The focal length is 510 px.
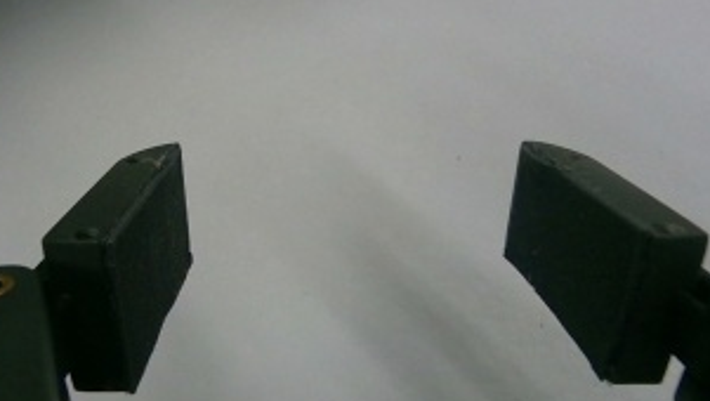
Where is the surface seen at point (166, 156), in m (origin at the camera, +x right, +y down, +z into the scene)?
(-0.036, -0.008, 0.094)

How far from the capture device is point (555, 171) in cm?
9.2

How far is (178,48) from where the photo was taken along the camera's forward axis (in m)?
0.220

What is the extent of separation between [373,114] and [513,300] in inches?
3.17

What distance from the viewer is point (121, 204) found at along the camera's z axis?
7.7cm

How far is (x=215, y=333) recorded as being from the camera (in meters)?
0.155

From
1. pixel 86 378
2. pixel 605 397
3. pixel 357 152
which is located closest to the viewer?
pixel 86 378

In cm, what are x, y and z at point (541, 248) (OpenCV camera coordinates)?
(3.4, 0.9, 9.8)

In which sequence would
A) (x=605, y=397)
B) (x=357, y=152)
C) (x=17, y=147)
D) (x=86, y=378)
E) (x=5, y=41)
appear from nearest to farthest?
1. (x=86, y=378)
2. (x=605, y=397)
3. (x=357, y=152)
4. (x=17, y=147)
5. (x=5, y=41)

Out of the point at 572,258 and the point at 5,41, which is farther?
the point at 5,41

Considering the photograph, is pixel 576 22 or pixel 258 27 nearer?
pixel 576 22

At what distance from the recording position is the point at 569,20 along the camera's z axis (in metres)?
0.197

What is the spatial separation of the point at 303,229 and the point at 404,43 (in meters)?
0.087

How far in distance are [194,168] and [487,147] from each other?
4.10 inches

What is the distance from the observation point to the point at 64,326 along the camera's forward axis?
0.070 meters

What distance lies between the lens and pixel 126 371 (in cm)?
7.3

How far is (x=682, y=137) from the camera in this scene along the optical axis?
0.167m

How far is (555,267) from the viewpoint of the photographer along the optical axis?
0.094 m

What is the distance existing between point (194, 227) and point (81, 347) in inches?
4.15

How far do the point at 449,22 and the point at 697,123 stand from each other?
9.1 centimetres

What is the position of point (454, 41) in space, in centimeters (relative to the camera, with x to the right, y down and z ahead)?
(3.8, -6.1, 19.9)

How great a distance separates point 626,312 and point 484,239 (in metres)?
0.081

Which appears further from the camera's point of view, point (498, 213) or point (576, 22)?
point (576, 22)
